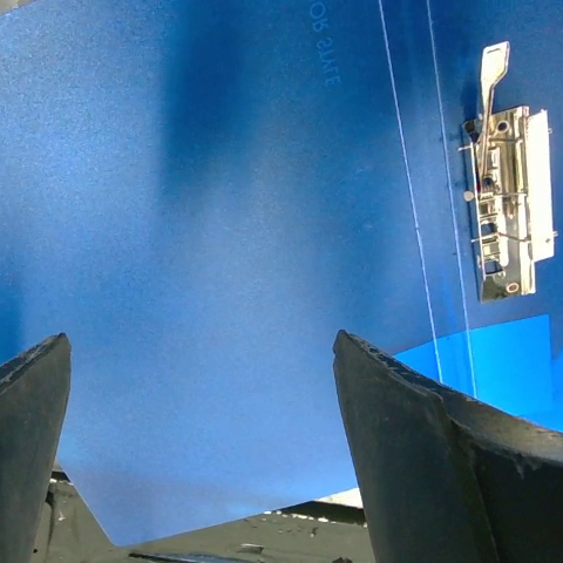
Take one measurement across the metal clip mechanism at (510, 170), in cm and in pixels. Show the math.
Real size ≈ 3.6 cm
Edge pixels: (471, 173), (549, 168)
Apparent size = sqrt((549 - 471)^2 + (173 - 168)^2) = 78 px
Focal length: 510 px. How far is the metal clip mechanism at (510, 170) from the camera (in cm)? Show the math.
Distance = focal length * real size / apparent size = 510 * 3.6 / 78 = 23.5 cm
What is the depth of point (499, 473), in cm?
6.6
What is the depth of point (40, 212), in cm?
24.9
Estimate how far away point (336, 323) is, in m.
0.280
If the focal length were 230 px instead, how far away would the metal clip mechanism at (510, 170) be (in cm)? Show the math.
Distance = focal length * real size / apparent size = 230 * 3.6 / 78 = 10.6 cm
